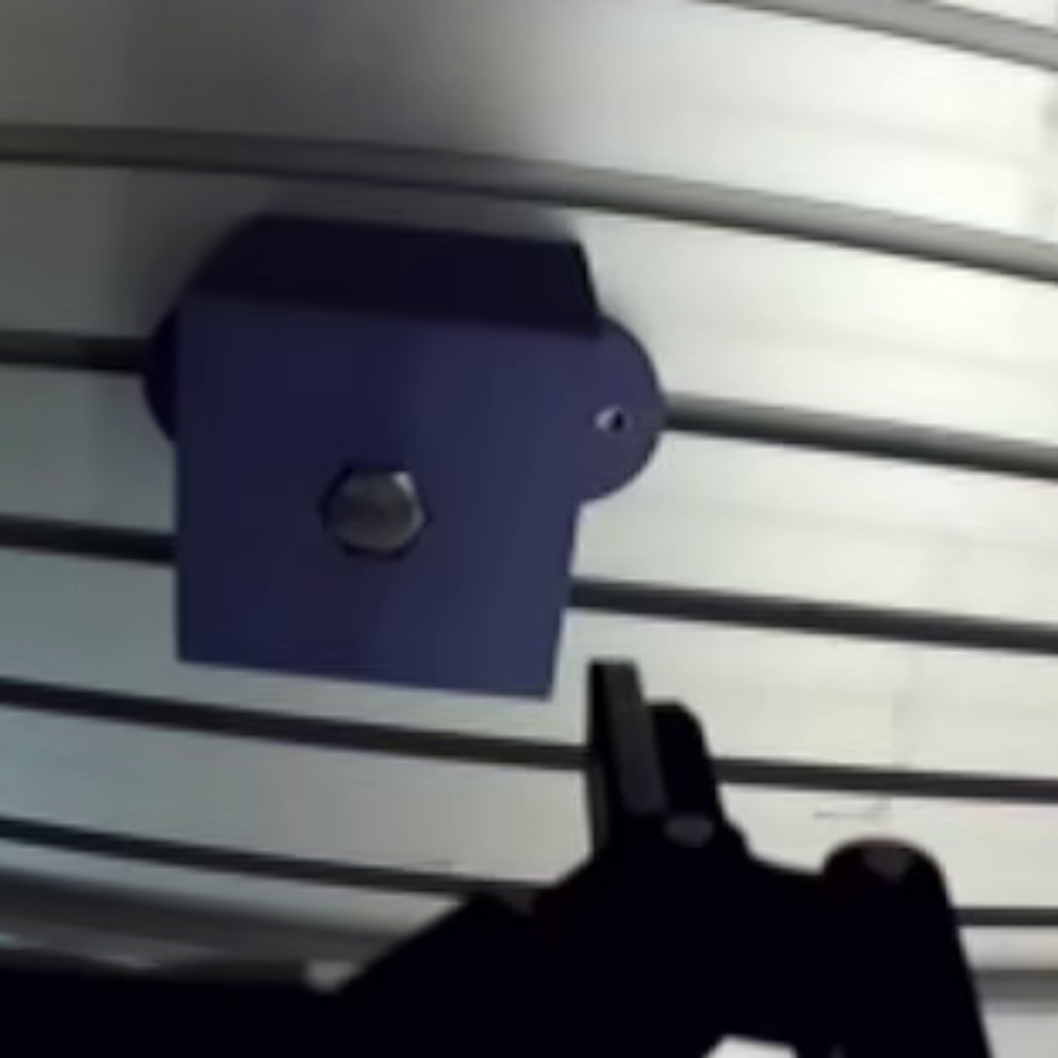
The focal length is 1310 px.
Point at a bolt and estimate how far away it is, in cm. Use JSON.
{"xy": [374, 506], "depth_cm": 23.3}
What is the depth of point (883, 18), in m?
0.263
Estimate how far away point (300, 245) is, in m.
0.259
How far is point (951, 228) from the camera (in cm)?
28.5
